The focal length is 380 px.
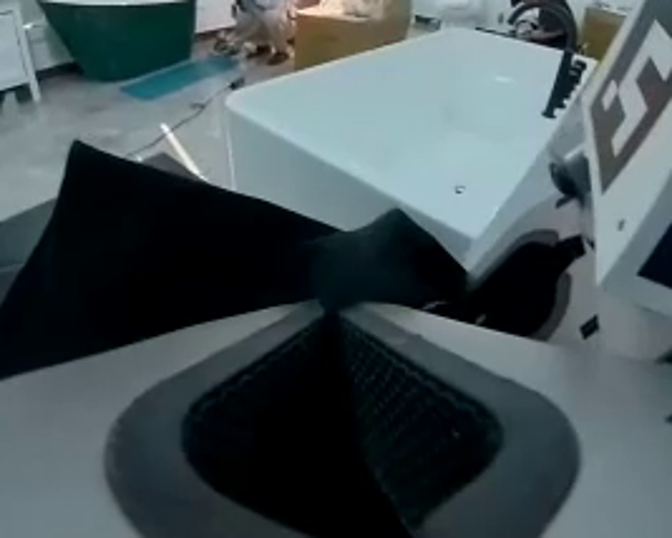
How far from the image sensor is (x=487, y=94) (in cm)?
150.4

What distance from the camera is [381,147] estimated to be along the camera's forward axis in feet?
4.556

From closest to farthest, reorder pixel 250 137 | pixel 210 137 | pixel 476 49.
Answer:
pixel 250 137 < pixel 476 49 < pixel 210 137

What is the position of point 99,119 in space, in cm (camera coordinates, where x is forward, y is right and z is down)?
(194.0, -144.4, -80.4)

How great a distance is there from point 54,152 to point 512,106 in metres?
2.300

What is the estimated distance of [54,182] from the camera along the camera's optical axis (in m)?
1.518

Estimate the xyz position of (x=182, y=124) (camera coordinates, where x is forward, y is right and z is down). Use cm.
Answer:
(194.9, -88.3, -77.3)

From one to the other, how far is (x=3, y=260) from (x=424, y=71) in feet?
4.893

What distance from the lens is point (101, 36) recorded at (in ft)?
6.559

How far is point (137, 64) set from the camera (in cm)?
234.5

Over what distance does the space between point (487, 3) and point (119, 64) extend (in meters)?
3.921

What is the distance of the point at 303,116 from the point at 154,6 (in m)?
2.214

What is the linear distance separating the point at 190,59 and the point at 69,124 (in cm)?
130.5

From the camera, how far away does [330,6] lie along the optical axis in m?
2.316

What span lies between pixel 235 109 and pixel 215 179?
0.787 m

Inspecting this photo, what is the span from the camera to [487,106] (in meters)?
1.550

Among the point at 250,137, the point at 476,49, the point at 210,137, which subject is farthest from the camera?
the point at 210,137

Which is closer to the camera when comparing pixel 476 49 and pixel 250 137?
pixel 250 137

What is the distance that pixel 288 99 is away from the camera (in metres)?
0.925

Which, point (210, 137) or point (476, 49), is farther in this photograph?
point (210, 137)

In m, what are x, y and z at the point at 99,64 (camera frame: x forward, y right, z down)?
(2.209, -1.769, -1.368)

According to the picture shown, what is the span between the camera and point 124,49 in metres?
2.180
